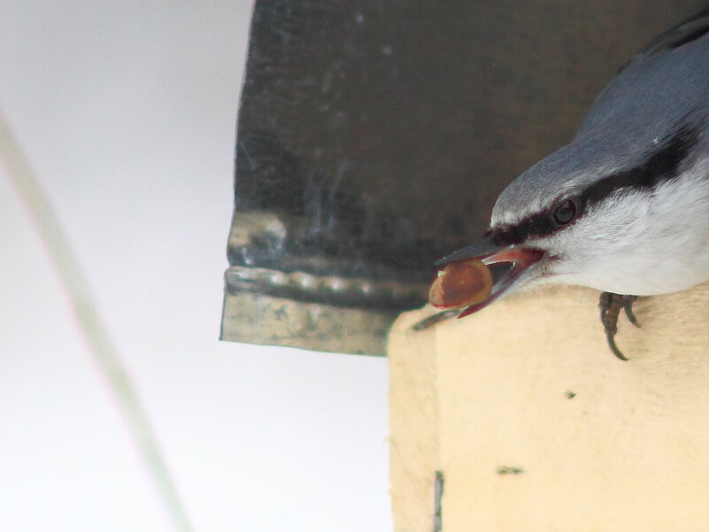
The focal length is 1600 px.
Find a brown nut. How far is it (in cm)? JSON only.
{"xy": [461, 284], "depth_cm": 30.3}
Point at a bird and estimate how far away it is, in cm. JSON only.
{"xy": [697, 151], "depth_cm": 33.0}
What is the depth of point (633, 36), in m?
0.435
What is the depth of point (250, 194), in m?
0.391
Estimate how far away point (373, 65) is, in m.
0.398
